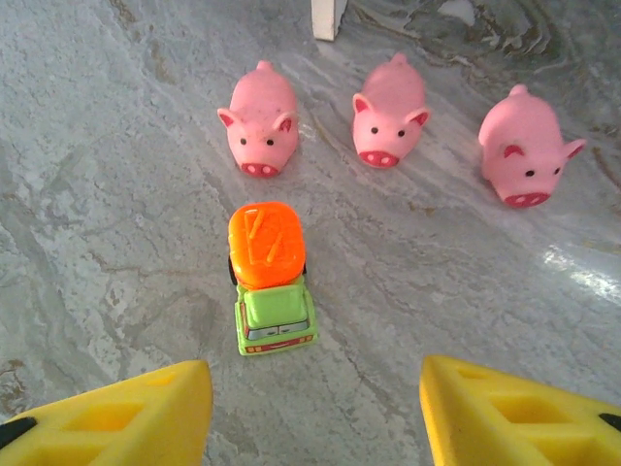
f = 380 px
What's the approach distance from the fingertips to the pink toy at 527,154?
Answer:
Approx. 77 mm.
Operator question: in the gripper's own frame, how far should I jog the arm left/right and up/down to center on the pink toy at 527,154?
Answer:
Go 84 mm right and 37 mm up.
